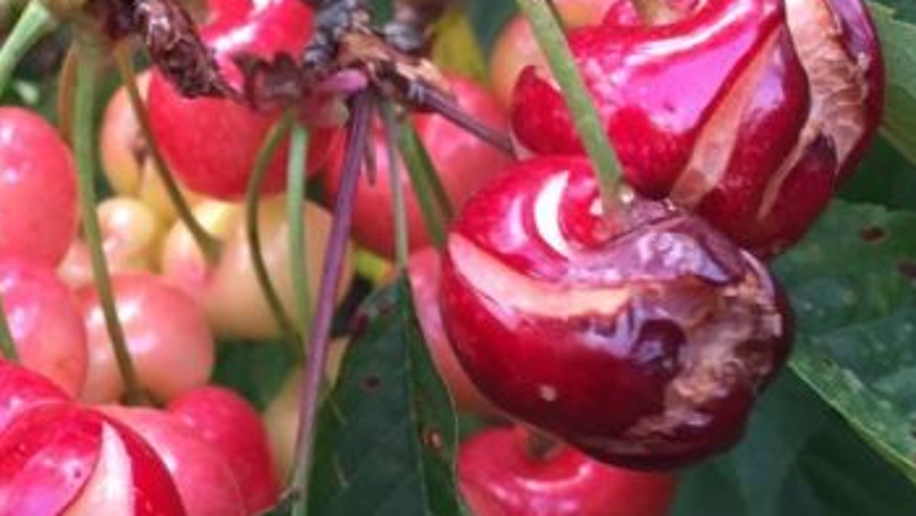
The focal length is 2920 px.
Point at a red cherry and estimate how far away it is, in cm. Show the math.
Location: (608, 318)
Opposite edges: (448, 234), (757, 394)
Apparent size = sqrt((757 - 448)**2 + (394 - 234)**2) = 348 px
True size ~ 2.5 cm
Distance = focal length * true size / apparent size = 2920 * 2.5 / 348 = 21.0 cm
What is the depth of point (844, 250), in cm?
24.9
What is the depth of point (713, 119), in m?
0.211
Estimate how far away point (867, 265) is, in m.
0.248
